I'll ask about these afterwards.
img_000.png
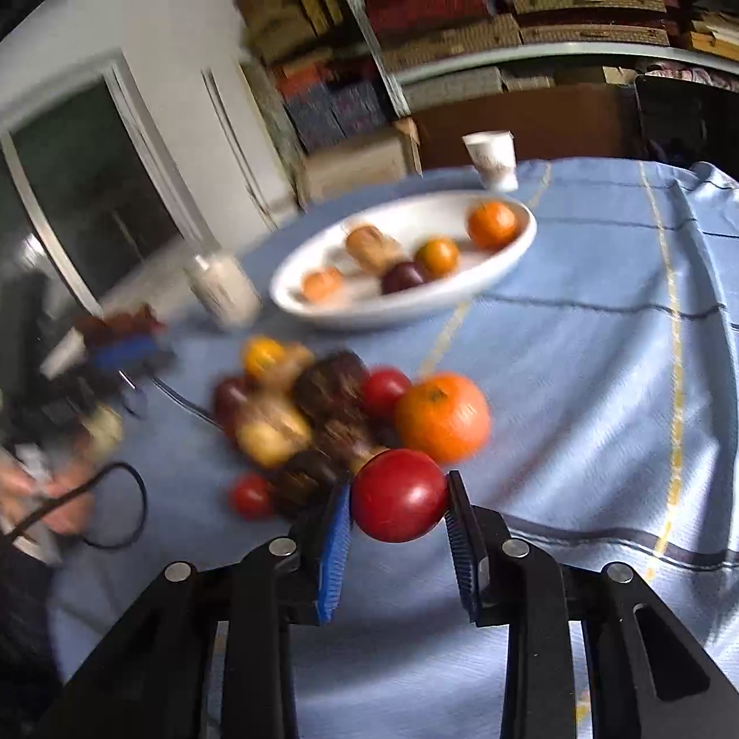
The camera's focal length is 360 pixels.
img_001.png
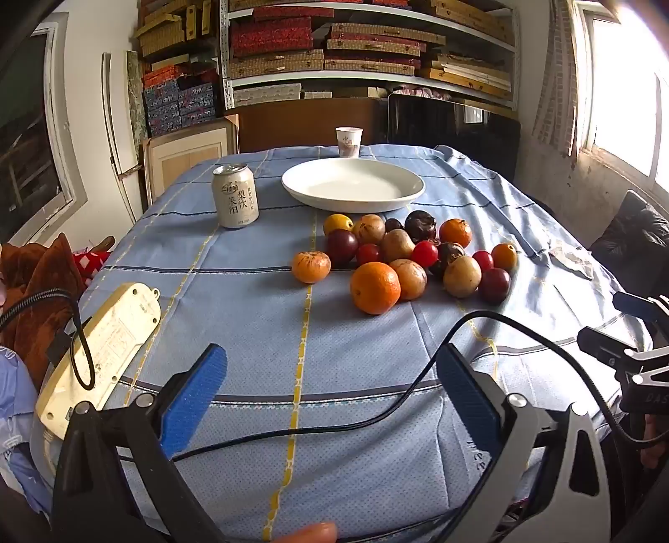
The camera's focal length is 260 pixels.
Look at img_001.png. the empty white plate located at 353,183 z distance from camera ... 492 millimetres
